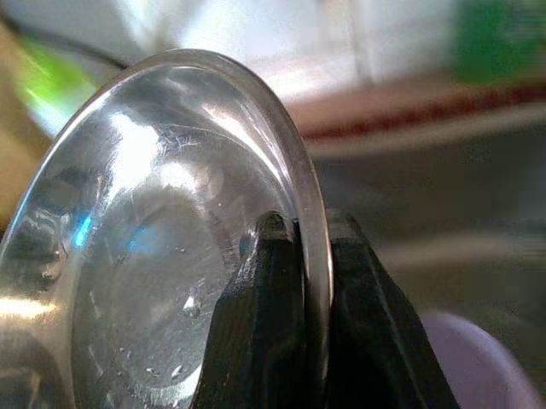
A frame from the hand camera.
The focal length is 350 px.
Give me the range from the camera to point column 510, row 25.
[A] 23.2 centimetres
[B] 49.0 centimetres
A
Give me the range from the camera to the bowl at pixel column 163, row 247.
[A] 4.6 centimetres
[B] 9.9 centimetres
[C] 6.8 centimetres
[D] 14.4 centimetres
D
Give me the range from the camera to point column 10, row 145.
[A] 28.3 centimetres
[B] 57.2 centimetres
A
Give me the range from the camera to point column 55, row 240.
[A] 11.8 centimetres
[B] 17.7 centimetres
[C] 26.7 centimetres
B
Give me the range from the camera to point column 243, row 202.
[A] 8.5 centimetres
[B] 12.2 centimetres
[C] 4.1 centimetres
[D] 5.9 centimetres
B
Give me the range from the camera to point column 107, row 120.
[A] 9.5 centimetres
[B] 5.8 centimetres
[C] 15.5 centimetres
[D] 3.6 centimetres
C
